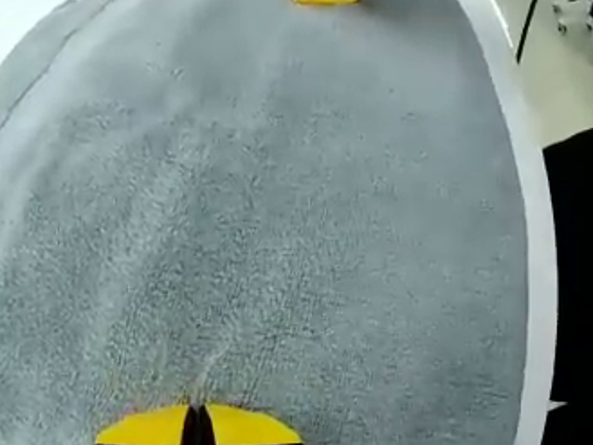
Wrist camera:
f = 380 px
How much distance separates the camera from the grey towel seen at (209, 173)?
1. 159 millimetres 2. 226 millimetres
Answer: 1
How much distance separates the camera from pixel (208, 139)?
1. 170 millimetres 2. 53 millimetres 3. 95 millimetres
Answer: 1
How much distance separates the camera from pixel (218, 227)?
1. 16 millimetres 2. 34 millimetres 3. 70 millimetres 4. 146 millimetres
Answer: 4
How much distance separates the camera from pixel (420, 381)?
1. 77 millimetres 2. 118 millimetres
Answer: 2
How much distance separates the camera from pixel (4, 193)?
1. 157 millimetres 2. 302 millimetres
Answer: 1
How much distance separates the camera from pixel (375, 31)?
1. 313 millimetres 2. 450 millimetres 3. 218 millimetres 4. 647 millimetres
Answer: 3
